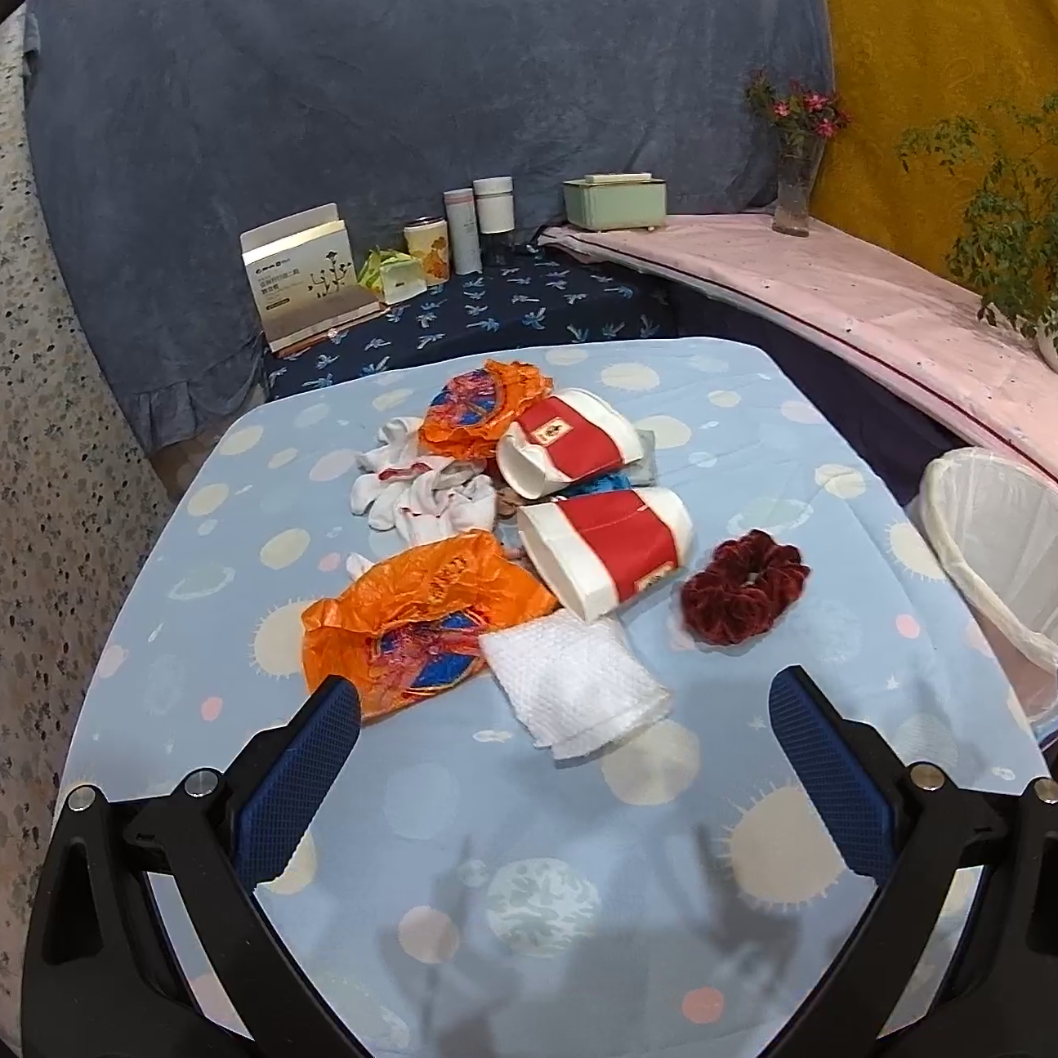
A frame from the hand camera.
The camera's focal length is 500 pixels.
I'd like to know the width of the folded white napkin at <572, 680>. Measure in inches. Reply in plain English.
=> Side to side, the width of the folded white napkin at <572, 680> is about 2.6 inches.
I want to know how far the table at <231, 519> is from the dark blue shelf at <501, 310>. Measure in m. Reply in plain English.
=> The 3D distance between the table at <231, 519> and the dark blue shelf at <501, 310> comes to 0.552 meters.
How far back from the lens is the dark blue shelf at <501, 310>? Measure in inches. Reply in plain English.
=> From where the picture was taken, the dark blue shelf at <501, 310> is about 30.3 inches away.
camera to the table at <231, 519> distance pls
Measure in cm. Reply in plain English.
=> Seen from the camera, the table at <231, 519> lies at a depth of 39.6 centimeters.
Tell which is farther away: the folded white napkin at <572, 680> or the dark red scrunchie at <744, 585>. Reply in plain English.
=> Of the folded white napkin at <572, 680> and the dark red scrunchie at <744, 585>, the one farther from the camera is the dark red scrunchie.
